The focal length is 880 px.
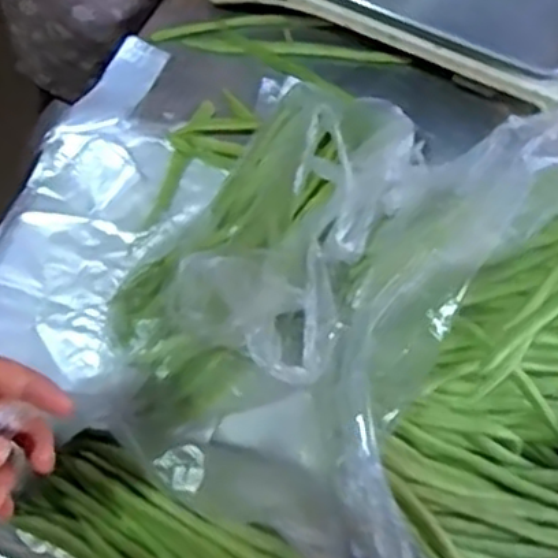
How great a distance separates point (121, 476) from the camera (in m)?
0.638

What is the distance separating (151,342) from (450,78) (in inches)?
13.60

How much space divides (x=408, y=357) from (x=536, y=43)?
0.326 m

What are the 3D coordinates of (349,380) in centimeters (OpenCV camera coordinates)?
(3.7, 5.3, 47.6)

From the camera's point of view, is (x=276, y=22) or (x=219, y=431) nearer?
(x=219, y=431)

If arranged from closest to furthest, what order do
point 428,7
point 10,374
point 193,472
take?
point 10,374 → point 193,472 → point 428,7

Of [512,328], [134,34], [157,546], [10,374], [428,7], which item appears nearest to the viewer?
[10,374]

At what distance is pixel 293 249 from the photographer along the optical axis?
55.7cm

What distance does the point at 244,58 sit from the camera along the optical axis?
78.7 centimetres

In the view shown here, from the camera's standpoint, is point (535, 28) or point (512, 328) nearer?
point (512, 328)

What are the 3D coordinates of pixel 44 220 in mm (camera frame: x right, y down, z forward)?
(-191, -48, 710)

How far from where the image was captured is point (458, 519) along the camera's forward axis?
0.557 m

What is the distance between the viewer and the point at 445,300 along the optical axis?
48.9cm

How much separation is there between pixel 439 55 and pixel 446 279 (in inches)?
10.77

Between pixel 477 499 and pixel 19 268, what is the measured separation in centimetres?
38.7

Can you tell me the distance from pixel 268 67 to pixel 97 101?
6.22 inches

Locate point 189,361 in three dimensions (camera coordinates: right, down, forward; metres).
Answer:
(-0.067, 0.060, 0.659)

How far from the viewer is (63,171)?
718mm

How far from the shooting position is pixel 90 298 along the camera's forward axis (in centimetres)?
70.1

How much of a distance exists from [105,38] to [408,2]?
0.996ft

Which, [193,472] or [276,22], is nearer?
[193,472]

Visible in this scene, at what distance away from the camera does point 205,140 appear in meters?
0.730

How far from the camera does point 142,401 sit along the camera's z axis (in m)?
0.641
